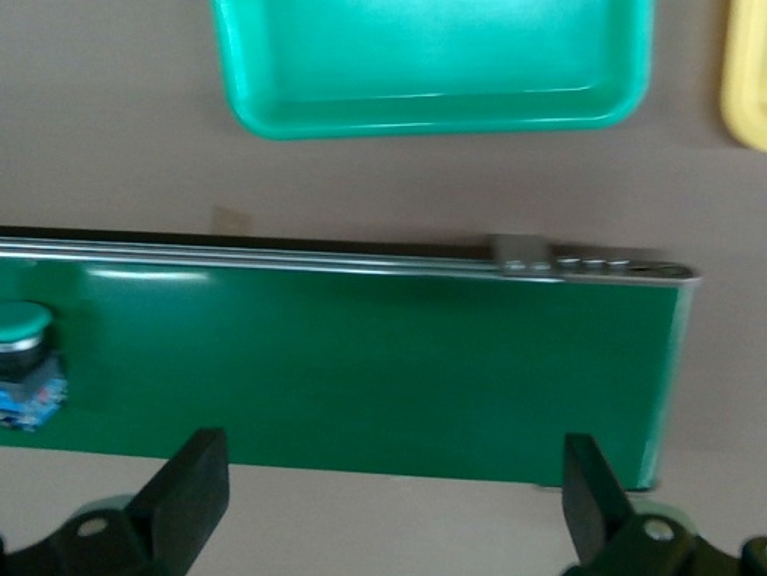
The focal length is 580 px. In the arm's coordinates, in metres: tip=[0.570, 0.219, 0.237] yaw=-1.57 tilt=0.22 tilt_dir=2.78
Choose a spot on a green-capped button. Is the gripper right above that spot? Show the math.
Green-capped button: at (9, 322)
Where the gripper would land: (447, 214)
Gap right in the image ~ -0.265 m
Gap up in the image ~ -0.049 m
Image right, in the arm's axes = (cos(yaw), sin(yaw)) = (cos(-1.57), sin(-1.57)) = (0.001, -1.000)
Image up, in the arm's axes = (-sin(yaw), cos(yaw)) = (1.000, 0.001)
Move = gap right * image right + gap up * image up = -0.265 * (0.001, -1.000) + (-0.049) * (1.000, 0.001) = (-0.049, 0.265) m
New position = tip + move = (0.570, 0.219) + (-0.049, 0.265) = (0.521, 0.484) m
Length of the move = sqrt((-0.049)**2 + 0.265**2) = 0.269 m
Lined up (within 0.02 m)? 0.269 >= 0.02, so no
